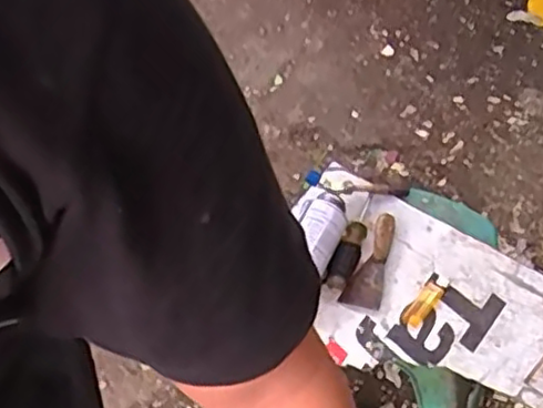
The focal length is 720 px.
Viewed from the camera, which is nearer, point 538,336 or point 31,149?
point 31,149

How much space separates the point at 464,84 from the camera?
5.297 feet

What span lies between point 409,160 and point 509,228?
0.265 metres

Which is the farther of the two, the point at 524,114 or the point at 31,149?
the point at 524,114

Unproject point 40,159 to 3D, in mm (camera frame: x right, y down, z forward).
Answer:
(-68, -13, 229)

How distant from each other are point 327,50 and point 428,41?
0.774 feet

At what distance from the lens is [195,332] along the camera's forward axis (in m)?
0.328

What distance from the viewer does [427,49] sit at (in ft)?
5.495

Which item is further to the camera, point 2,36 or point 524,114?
point 524,114

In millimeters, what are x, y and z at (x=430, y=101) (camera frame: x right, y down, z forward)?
(358, -231, 1624)

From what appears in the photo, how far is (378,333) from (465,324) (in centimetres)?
11.1

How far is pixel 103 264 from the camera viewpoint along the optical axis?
0.283 metres

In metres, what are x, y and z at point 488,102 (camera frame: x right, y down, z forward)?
(0.474, -0.223, 1.565)

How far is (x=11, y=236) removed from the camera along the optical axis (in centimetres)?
24.6

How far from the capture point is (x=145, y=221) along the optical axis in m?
0.273

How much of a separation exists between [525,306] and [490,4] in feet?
3.413

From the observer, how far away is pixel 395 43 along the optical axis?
5.574ft

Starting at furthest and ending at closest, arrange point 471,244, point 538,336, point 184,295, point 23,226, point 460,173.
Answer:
point 460,173 → point 471,244 → point 538,336 → point 184,295 → point 23,226

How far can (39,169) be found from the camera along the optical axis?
0.761 ft

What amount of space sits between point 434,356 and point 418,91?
0.906 metres

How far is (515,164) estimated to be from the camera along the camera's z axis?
58.43 inches

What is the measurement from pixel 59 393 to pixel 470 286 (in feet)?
1.852

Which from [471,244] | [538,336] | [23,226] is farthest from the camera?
[471,244]
